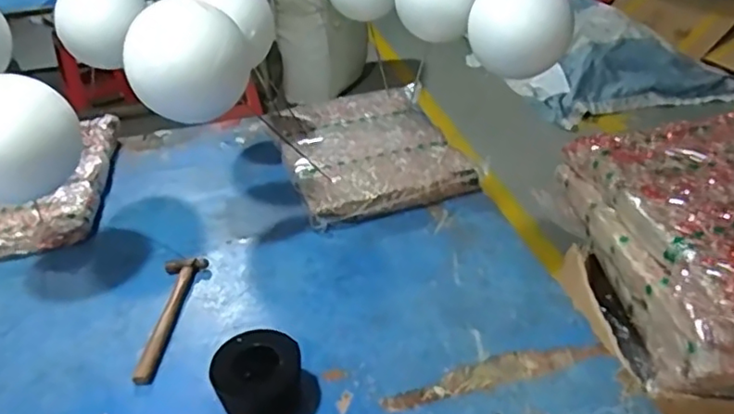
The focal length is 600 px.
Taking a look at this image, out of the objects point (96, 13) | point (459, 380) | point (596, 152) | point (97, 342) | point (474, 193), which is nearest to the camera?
point (459, 380)

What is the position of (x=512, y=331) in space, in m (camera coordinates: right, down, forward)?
(0.219, 0.188, 0.911)

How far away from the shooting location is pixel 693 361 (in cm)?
78.0

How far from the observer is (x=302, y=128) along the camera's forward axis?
1.48 meters

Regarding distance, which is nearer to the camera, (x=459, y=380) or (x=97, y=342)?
(x=459, y=380)

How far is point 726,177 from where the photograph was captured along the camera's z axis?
99.7cm

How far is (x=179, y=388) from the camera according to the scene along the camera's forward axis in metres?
0.86

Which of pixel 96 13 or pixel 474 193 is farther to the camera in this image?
pixel 96 13

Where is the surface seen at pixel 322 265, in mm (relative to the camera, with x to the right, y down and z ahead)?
(-82, 108, 1106)

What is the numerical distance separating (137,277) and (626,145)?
0.94m

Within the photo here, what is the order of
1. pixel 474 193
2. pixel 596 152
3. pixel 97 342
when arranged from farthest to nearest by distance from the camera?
pixel 474 193 > pixel 596 152 > pixel 97 342

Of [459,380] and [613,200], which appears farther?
[613,200]

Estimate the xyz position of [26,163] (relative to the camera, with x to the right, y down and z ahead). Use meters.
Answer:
(-0.553, -0.070, 0.980)

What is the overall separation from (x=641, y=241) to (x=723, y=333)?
226 mm

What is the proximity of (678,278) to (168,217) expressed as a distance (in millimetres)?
993

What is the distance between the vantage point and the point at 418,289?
102.6cm

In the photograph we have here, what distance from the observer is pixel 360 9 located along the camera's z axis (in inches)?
61.52

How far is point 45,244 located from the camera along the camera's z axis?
3.939 feet

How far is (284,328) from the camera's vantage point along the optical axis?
96.0 cm

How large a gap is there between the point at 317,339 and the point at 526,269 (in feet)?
1.25

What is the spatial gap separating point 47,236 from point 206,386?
574mm

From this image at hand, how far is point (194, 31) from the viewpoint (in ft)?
3.05

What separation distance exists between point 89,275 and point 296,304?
1.363 ft
